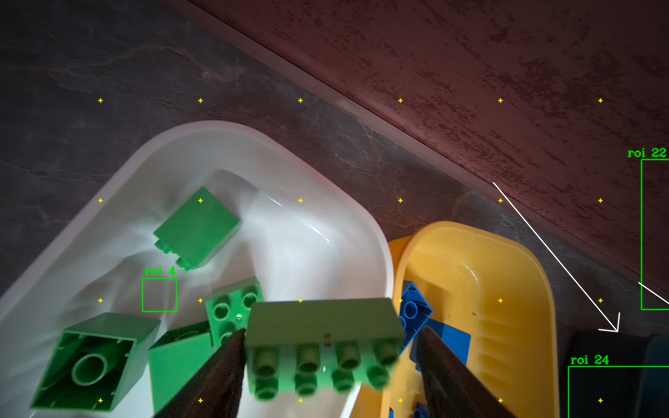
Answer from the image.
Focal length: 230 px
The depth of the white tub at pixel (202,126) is 12.9 cm.
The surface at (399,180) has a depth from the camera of 24.8 cm.
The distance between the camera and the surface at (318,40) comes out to 21.6 cm.
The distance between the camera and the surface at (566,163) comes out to 24.4 cm.
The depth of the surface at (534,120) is 21.3 cm.
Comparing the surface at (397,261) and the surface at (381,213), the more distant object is the surface at (381,213).
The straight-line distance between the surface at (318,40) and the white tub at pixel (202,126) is 14.6 cm.
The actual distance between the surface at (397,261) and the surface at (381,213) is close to 8.0 cm.
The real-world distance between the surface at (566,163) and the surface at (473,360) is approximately 21.3 cm.
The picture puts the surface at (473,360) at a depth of 24.2 cm.
